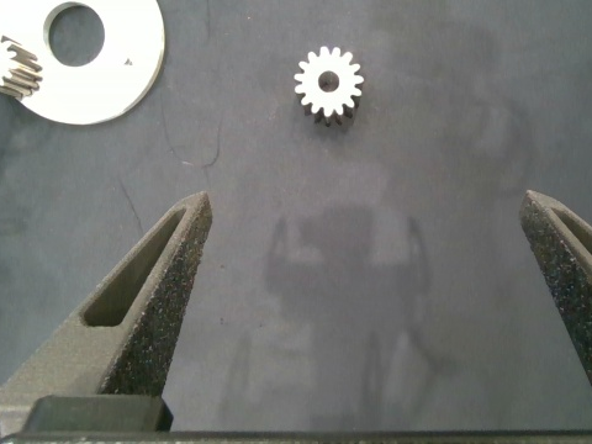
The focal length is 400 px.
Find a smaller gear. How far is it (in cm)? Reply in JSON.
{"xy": [329, 80], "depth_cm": 30.3}
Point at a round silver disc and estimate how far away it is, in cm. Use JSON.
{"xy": [89, 93], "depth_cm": 31.4}
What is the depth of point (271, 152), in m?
0.320
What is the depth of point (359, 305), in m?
0.324
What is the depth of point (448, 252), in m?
0.321
